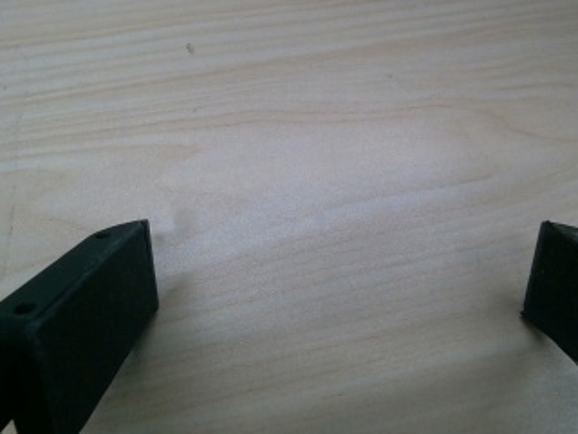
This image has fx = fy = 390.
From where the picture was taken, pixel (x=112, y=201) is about 11.4 cm away.
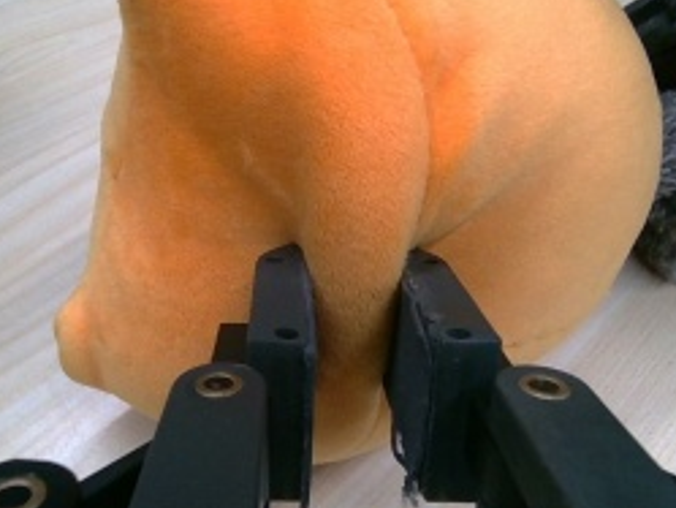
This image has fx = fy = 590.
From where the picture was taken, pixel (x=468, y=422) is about 7.4 cm away.
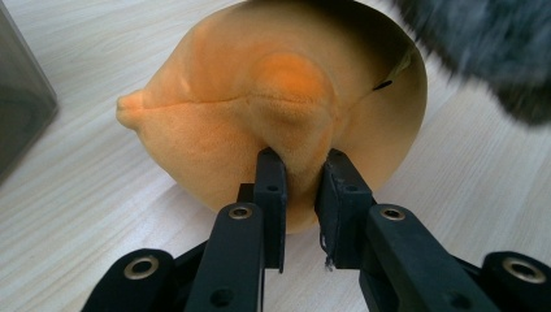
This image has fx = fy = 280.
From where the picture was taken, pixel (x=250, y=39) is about 9.3 cm away.
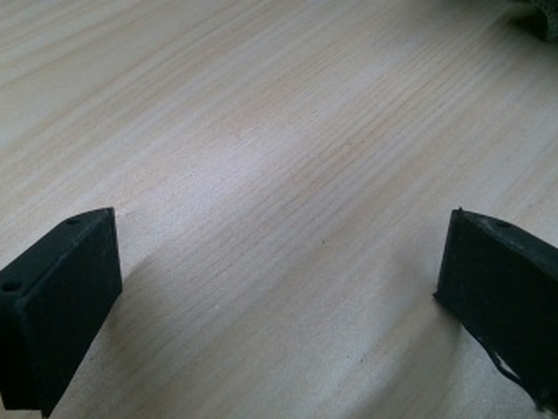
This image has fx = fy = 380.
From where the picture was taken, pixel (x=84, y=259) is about 7.2 cm away.
